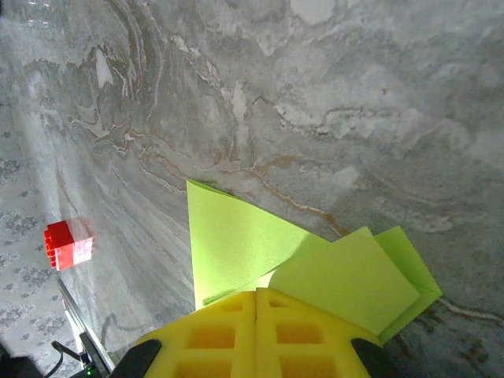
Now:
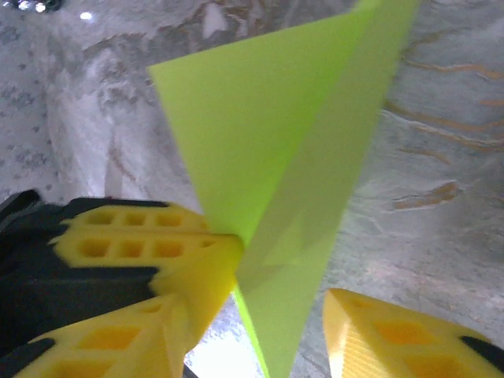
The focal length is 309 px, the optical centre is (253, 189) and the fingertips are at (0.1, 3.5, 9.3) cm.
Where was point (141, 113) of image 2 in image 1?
[70, 148]
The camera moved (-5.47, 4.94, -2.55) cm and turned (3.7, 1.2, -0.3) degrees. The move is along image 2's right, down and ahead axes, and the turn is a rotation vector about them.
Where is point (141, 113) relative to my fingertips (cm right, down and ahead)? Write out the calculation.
Match in image 1: (70, 148)
Lens distortion: small
Corrected for the turn = (70, 148) rotated by (-3.7, -1.2, 0.3) degrees = (63, 167)
Disparity in x = 63 − 141 = -78 px
Pixels from centre = 63 − 253 = -190 px
Depth = (focal length × move right − pixels from centre × move ahead) ÷ disparity = (309 × (-5.47) − (-190) × (-2.55)) ÷ (-78) = (-1690.23 − 484.5) ÷ (-78) = -2174.73 ÷ (-78) = 27.9 cm
Right of the camera = (x − centre x) × depth ÷ focal length = (141 − 253) × 27.9 ÷ 309 = -10.1 cm
Down from the camera = (y − centre y) × depth ÷ focal length = (113 − 189) × 27.9 ÷ 309 = -6.9 cm
Offset = (right, down, depth) − fingertips = (-10.1, -6.9, 27.9) − (0.1, 3.5, 9.3) = (-10.2, -10.4, 18.6) cm
If I closed now, would that point be between the fingertips? no
